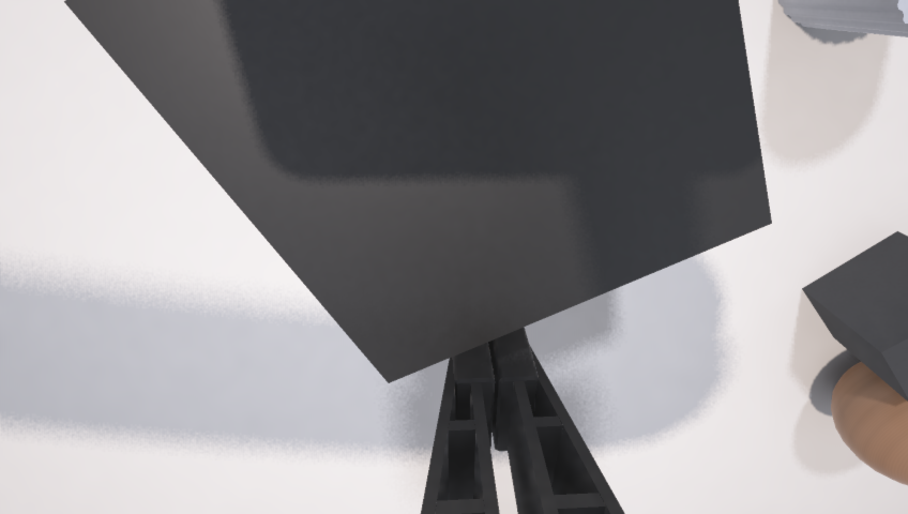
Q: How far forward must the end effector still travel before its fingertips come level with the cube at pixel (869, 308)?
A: 1.4 centimeters.
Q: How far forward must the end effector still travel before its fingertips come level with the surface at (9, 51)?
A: 3.0 centimeters.
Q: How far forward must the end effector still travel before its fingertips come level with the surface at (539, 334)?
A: 3.1 centimeters.
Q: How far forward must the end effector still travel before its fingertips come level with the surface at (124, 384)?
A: 3.1 centimeters.
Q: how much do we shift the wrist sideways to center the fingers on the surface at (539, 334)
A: 2.2 centimeters to the right.
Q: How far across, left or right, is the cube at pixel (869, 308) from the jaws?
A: 10.5 centimeters to the right.
